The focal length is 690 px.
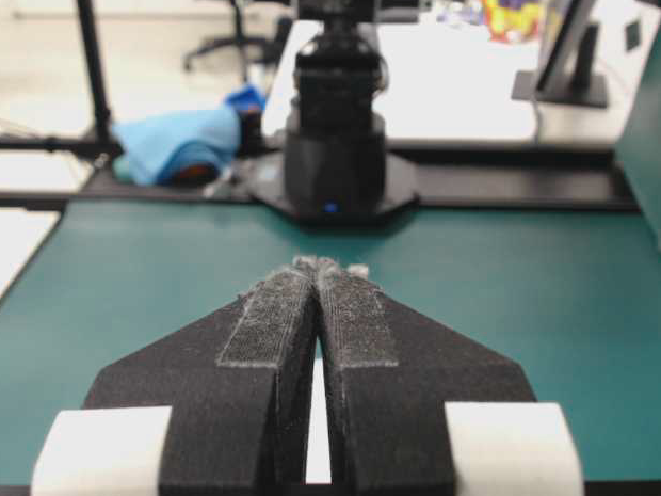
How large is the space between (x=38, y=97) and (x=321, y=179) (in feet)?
10.35

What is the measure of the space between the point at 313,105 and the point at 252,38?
135.43 inches

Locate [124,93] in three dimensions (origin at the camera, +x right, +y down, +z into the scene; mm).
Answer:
(-1043, -782, 3511)

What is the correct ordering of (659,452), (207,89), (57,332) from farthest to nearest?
(207,89)
(57,332)
(659,452)

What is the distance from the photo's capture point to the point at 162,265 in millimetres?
732

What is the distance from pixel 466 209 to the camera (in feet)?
2.82

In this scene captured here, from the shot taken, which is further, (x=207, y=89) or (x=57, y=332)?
(x=207, y=89)

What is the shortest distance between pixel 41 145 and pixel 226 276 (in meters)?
0.51

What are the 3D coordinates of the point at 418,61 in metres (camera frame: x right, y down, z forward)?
(0.186, -0.395, 1.470)

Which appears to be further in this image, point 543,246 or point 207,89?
point 207,89

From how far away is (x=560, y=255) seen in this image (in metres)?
0.76

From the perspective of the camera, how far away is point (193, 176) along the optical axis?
92.6 cm

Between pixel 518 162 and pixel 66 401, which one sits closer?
pixel 66 401

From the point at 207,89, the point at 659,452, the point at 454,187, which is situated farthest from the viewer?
the point at 207,89

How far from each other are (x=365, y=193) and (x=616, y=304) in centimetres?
30.3

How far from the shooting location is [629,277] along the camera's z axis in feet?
2.36

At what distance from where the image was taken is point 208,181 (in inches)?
36.06

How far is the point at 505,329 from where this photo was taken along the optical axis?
0.64 m

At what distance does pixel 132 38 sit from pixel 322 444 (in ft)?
14.77

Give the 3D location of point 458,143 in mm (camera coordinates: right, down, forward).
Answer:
(190, -155, 1029)

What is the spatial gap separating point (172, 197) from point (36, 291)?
0.23 meters

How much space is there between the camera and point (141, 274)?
0.71 m

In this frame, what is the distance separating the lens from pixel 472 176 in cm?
94.6
